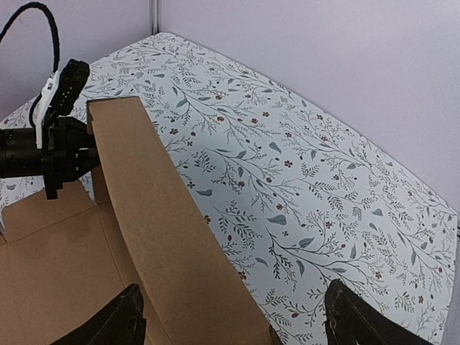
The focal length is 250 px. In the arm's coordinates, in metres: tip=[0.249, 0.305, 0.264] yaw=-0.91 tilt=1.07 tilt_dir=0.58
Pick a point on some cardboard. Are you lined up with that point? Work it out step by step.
Cardboard: at (72, 251)
Going straight down, the gripper lands at: (224, 305)
Gap right in the image ≈ -0.206 m
Gap up in the image ≈ 0.072 m
Image right, in the arm's axes = (cos(yaw), sin(yaw)) = (cos(-0.91), sin(-0.91)) = (0.614, -0.790)
Image up, in the arm's axes = (-sin(yaw), cos(yaw)) = (0.790, 0.614)
Move = gap right × image right + gap up × image up = -0.206 × (0.614, -0.790) + 0.072 × (0.790, 0.614) = (-0.070, 0.207) m
Goal = tip + move = (0.249, 0.305) + (-0.070, 0.207) = (0.179, 0.512) m
Distance to move = √((-0.070)² + 0.207²) = 0.219 m
Lined up (within 0.02 m)? 0.219 ≥ 0.02, so no
